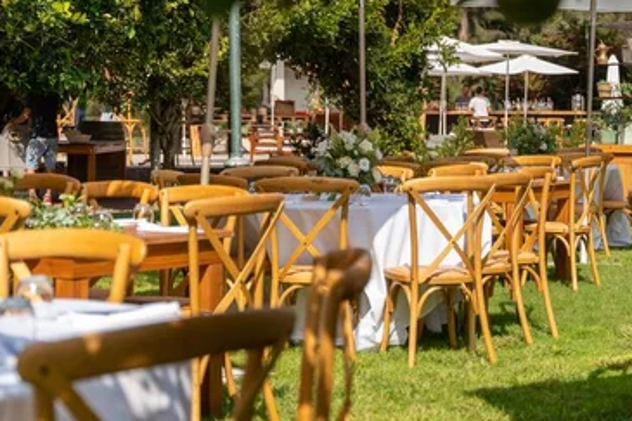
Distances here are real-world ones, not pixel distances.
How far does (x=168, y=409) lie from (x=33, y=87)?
851cm

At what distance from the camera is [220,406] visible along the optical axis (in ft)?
17.7

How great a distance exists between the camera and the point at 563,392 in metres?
6.08

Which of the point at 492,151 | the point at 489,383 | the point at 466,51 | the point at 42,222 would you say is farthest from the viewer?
the point at 466,51

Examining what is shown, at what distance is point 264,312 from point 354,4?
13082 millimetres

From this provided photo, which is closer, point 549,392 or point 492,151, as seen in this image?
point 549,392

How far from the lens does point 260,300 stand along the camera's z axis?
6.15 m

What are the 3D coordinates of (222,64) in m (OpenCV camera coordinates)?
(-0.96, -1.50, 14.38)

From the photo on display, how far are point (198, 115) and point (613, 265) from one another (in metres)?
13.3

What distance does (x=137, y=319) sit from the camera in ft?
10.00

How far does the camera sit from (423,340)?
7.49 meters

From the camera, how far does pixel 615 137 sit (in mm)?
15864

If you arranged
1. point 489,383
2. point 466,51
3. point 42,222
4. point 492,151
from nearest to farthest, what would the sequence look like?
point 42,222 → point 489,383 → point 492,151 → point 466,51

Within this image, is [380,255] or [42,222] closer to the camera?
[42,222]

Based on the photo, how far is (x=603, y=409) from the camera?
5.73 metres

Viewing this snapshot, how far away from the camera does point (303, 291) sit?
7.06 m

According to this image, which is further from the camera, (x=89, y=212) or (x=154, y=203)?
(x=154, y=203)

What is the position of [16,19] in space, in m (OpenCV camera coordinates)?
(-2.25, -1.43, 10.45)

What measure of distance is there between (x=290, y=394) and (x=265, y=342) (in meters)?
3.89

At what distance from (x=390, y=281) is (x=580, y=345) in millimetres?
1084

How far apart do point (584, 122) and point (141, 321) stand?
13.2 m

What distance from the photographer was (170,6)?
1222 cm

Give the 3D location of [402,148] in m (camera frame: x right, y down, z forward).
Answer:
(0.99, -0.72, 16.10)
